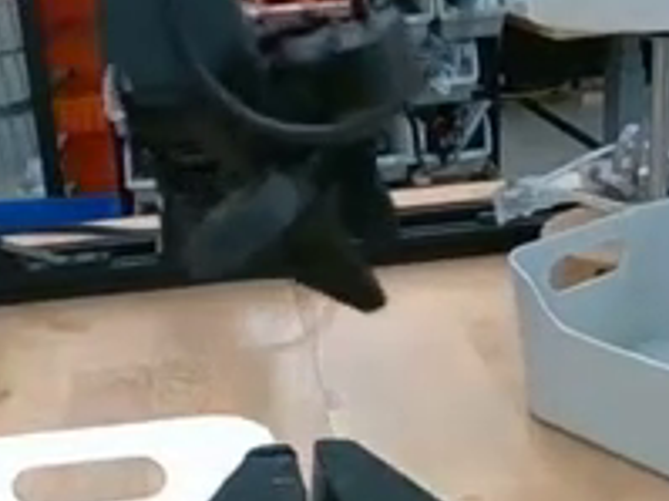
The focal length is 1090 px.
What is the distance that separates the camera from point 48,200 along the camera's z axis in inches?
108.65

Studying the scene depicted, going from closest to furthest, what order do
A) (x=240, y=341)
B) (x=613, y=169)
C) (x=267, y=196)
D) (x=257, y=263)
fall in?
(x=267, y=196) < (x=257, y=263) < (x=240, y=341) < (x=613, y=169)

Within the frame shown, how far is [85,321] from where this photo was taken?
72.2 centimetres

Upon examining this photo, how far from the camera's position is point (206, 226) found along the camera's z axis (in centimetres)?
49.1

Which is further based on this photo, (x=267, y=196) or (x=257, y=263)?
(x=257, y=263)

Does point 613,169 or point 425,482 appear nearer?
point 425,482

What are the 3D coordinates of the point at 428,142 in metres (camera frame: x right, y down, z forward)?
(0.207, -0.246, 2.576)

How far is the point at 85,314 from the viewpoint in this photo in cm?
73.5

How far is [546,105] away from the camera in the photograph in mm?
3702

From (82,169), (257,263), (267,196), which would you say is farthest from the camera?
(82,169)

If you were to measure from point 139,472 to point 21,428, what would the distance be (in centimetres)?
20.4

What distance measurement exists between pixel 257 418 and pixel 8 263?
0.284 m

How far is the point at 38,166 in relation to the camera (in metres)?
2.888

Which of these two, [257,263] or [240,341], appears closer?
[257,263]

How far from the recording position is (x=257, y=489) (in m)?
0.090

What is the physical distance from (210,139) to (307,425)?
0.513 feet

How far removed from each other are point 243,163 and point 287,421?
0.140m

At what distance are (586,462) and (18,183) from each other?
272.7cm

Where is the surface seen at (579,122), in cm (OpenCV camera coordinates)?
(77.8, -41.0, 367.4)

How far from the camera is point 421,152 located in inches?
101.69

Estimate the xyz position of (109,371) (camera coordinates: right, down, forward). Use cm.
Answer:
(-13.7, 7.3, 64.1)

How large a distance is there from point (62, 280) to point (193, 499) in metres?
0.407

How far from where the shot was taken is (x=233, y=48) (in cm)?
50.6
